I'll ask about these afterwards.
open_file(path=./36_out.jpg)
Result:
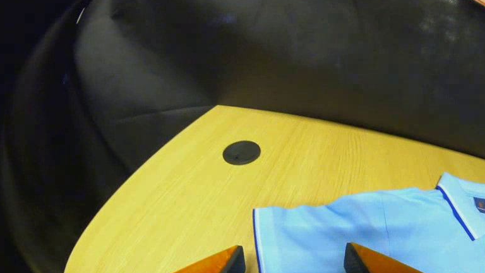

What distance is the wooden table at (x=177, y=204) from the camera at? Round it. Approx. 21 centimetres.
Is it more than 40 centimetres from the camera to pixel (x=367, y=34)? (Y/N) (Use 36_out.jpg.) N.
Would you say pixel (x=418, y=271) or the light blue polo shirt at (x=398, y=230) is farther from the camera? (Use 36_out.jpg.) The light blue polo shirt at (x=398, y=230).
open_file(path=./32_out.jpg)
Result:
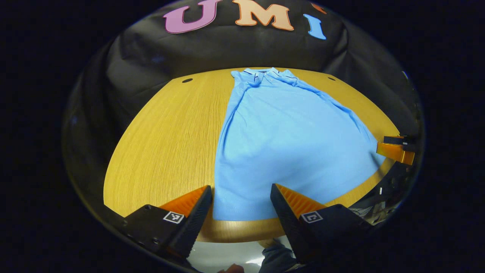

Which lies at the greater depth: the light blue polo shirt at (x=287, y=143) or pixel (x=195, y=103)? Pixel (x=195, y=103).
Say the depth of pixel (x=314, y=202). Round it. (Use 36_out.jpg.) Approx. 19 centimetres.
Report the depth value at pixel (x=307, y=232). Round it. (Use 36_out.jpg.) Approx. 16 centimetres.
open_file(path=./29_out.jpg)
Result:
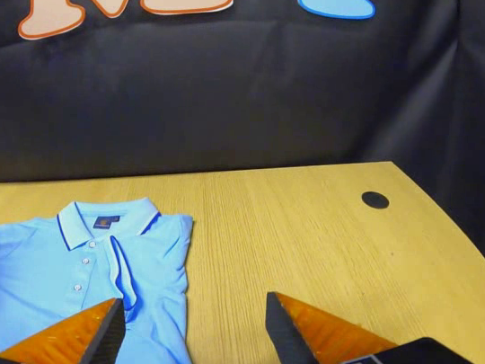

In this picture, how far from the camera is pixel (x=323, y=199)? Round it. Approx. 50 centimetres.
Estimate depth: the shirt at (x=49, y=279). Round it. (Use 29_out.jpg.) Approx. 30 centimetres.
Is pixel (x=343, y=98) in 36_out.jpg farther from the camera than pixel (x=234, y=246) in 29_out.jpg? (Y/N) N.
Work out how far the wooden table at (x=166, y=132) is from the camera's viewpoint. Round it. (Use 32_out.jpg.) Approx. 23 centimetres.
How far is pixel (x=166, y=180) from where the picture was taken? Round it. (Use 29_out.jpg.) Approx. 55 centimetres.
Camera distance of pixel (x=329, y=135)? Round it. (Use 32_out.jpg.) Approx. 19 centimetres.
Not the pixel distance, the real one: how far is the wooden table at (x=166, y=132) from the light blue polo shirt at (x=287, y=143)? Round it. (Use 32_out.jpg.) Approx. 25 centimetres.
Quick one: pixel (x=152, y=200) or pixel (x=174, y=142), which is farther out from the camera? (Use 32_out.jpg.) Pixel (x=174, y=142).
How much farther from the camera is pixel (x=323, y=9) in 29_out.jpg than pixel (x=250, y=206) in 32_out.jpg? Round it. 28 centimetres.
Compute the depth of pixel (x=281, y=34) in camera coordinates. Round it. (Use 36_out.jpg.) Approx. 25 centimetres.
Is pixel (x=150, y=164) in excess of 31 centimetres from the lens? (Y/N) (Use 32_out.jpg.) N.
